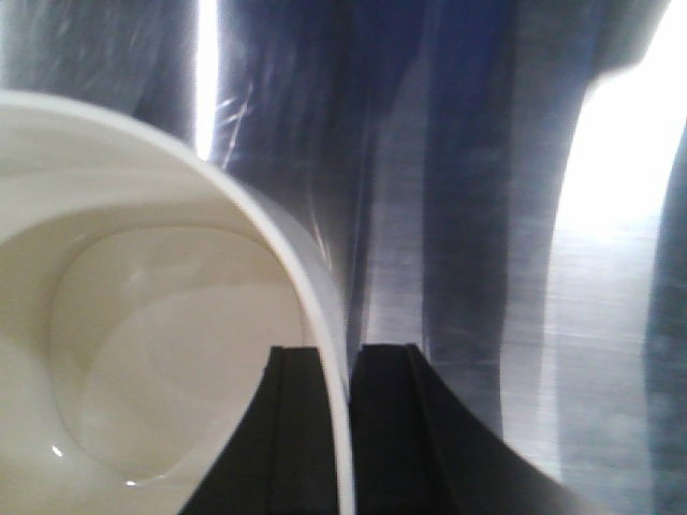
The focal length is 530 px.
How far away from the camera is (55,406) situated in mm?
168

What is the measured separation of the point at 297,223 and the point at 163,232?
5.4 centimetres

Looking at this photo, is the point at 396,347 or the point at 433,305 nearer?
the point at 396,347

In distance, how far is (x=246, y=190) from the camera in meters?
0.205

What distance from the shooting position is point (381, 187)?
0.687 ft

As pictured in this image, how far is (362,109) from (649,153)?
11.6 cm

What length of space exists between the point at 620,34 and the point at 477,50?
5.8 cm

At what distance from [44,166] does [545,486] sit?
11.6 cm

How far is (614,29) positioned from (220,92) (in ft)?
0.523

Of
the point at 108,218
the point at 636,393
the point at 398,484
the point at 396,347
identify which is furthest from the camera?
the point at 636,393

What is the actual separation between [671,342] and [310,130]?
0.529ft

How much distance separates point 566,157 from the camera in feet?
0.707

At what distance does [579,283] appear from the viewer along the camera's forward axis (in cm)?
21.1

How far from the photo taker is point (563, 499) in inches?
2.65

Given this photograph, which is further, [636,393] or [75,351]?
[636,393]

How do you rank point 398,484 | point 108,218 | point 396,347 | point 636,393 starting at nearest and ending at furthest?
point 398,484
point 396,347
point 108,218
point 636,393

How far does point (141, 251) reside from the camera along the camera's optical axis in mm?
166

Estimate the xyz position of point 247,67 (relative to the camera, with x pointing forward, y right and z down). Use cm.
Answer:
(21.5, -3.9, -7.0)

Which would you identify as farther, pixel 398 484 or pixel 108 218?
pixel 108 218

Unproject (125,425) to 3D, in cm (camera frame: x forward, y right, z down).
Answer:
(17.0, -6.9, 5.8)

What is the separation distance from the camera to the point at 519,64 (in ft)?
0.706

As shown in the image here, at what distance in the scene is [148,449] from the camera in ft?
0.556

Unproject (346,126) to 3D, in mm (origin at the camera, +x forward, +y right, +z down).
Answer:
(211, 1, -45)
